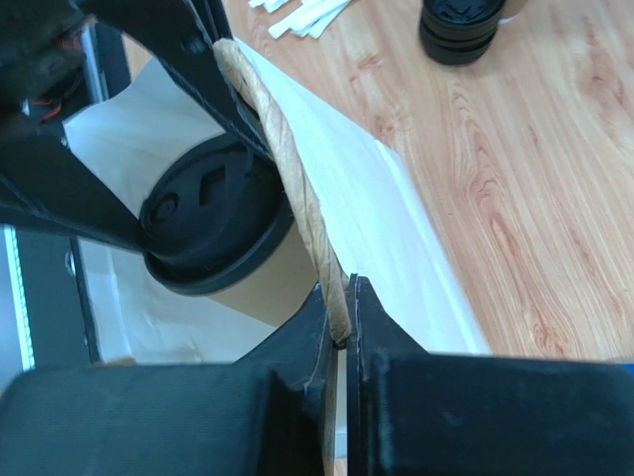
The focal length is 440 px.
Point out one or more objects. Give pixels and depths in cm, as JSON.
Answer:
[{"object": "coffee", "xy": [219, 231], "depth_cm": 18.9}]

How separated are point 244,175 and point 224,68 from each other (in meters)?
0.05

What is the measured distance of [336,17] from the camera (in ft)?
1.80

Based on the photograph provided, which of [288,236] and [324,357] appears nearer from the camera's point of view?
[324,357]

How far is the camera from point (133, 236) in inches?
8.16

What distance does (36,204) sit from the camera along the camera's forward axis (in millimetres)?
166

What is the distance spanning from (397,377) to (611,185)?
0.57 metres

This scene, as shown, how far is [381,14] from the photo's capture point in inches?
21.62

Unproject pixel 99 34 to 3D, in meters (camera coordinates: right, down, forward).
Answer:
(-0.272, -0.257, 0.560)

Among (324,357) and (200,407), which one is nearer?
(200,407)

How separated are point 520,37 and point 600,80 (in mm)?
112

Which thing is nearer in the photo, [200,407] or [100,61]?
[200,407]

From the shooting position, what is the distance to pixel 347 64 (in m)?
0.54

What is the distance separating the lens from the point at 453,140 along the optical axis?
0.51 meters

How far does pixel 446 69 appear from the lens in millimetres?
528

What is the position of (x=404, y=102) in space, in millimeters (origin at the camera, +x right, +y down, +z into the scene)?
(107, -164, 521)

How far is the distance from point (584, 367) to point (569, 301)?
50.4cm

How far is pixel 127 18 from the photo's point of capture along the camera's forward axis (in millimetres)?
113
